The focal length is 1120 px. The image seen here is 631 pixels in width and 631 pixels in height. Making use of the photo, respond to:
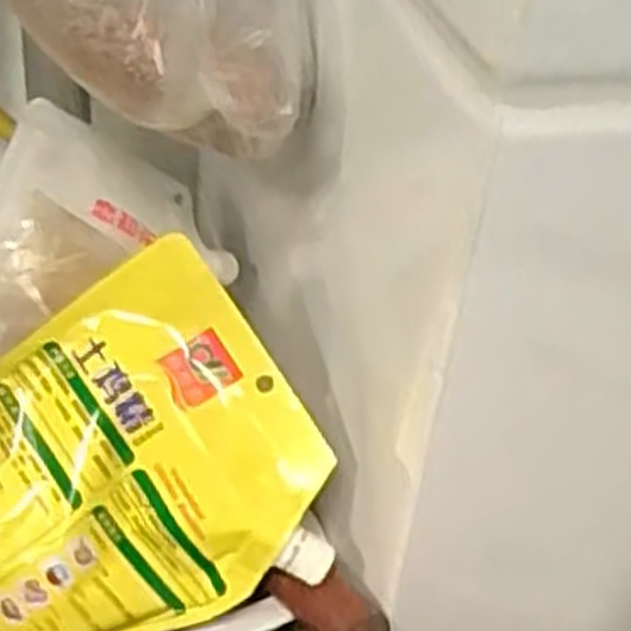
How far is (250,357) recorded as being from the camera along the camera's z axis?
50.5cm

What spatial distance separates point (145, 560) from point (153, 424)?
0.202 feet

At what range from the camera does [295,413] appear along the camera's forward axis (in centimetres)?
50.1

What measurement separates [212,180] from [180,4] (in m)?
0.40

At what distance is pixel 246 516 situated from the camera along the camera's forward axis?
1.633 ft

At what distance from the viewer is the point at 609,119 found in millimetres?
362

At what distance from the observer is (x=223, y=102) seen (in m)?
0.45

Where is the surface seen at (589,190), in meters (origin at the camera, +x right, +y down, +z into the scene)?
(0.092, -0.042, 0.386)

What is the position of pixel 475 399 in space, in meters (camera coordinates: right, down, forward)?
(0.064, 0.034, 0.453)

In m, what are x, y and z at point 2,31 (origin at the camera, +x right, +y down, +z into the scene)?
(-0.225, -0.204, 0.798)

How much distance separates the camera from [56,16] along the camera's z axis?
0.49 meters

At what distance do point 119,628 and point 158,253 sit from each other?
16.9cm

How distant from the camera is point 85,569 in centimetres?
48.6

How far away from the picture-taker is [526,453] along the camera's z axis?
480 millimetres

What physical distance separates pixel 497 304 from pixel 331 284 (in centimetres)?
26.7

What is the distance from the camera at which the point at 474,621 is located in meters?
0.52
